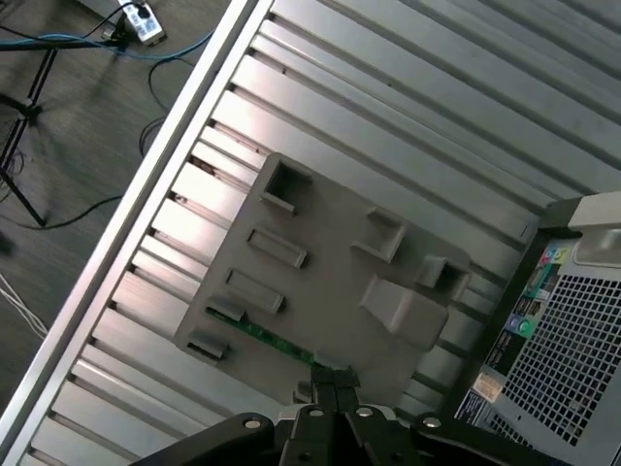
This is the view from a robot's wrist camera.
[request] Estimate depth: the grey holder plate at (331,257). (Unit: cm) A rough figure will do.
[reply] 36 centimeters
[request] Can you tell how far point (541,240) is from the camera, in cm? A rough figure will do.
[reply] 35 centimeters
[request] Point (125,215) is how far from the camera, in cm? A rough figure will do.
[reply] 36 centimeters
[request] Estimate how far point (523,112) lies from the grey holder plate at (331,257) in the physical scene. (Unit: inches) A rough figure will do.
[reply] 9 inches
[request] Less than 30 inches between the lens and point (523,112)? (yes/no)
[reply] yes
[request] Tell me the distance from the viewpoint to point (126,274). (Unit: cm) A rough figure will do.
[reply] 37 centimeters
